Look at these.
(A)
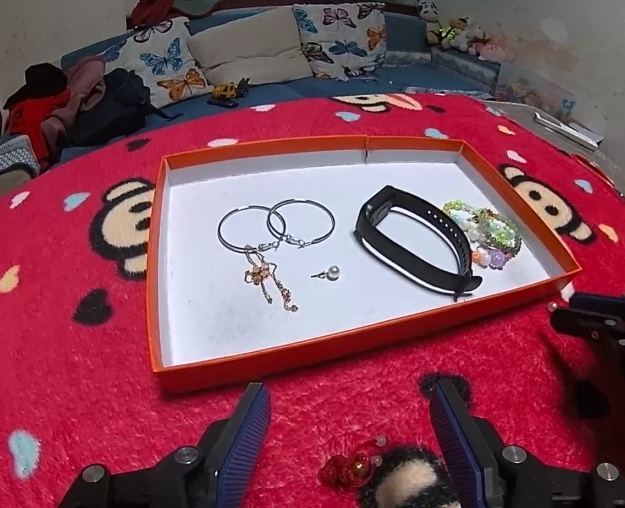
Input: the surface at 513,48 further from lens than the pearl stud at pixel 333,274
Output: yes
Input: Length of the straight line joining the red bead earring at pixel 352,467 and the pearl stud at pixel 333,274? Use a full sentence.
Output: The direct distance between the red bead earring at pixel 352,467 and the pearl stud at pixel 333,274 works out to 4.8 in.
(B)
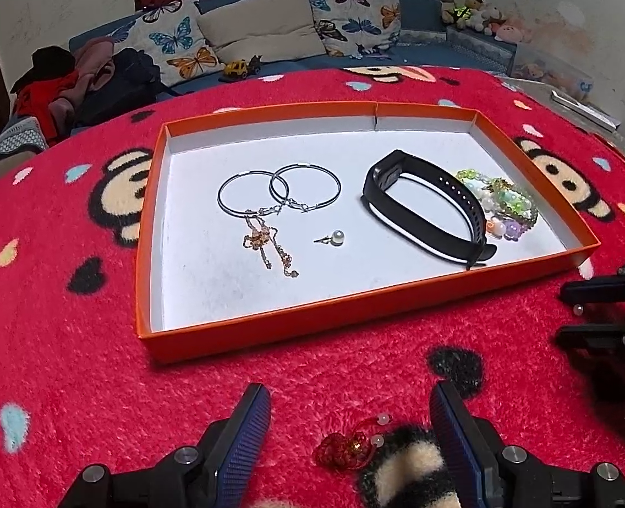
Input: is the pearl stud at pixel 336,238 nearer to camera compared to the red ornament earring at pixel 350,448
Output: no
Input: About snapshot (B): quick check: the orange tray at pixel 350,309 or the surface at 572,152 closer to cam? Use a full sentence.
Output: The nearer to the camera, of the orange tray at pixel 350,309 and the surface at 572,152, is the orange tray at pixel 350,309.
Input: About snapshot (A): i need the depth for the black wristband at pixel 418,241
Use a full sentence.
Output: From the lens, the black wristband at pixel 418,241 is about 9.8 in away.
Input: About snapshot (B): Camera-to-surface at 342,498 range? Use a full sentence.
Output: Looking through the camera, the surface at 342,498 is about 4.5 in away.
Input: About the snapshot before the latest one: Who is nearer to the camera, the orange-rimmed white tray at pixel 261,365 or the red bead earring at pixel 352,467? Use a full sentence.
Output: Between the orange-rimmed white tray at pixel 261,365 and the red bead earring at pixel 352,467, the lens is nearest to the red bead earring.
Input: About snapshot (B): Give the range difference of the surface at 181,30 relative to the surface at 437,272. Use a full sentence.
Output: The depth of the surface at 181,30 exceeds that of the surface at 437,272 by 42.1 in.
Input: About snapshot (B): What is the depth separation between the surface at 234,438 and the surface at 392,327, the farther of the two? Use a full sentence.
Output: The extra depth of the surface at 392,327 over the surface at 234,438 is 3.5 in.
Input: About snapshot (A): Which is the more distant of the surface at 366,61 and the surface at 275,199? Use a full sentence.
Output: Between the surface at 366,61 and the surface at 275,199, the more distant from the lens is the surface at 366,61.
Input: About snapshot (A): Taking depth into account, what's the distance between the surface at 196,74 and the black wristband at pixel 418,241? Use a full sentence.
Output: The actual distance between the surface at 196,74 and the black wristband at pixel 418,241 is close to 62.2 in.
